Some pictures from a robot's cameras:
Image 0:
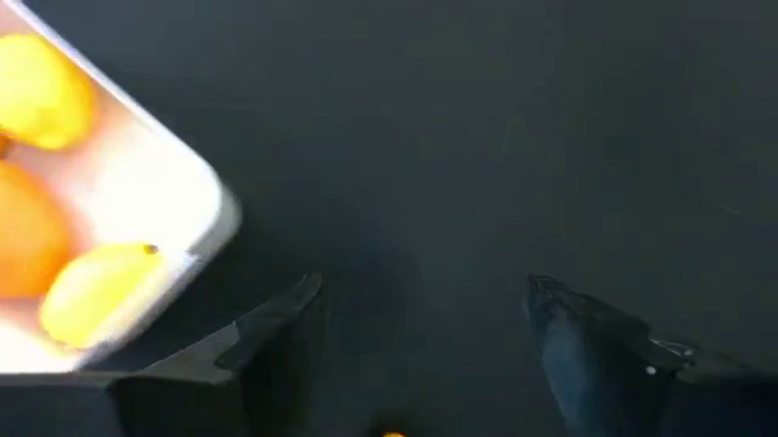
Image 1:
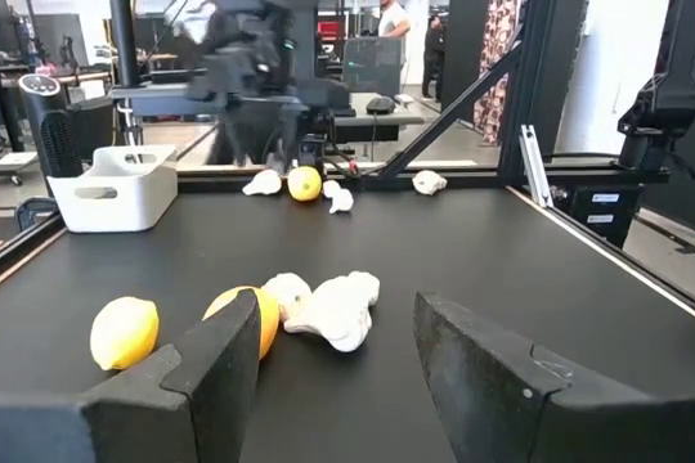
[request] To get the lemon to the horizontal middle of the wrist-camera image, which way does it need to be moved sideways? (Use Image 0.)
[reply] Right.
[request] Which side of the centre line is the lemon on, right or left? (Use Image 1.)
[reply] Left.
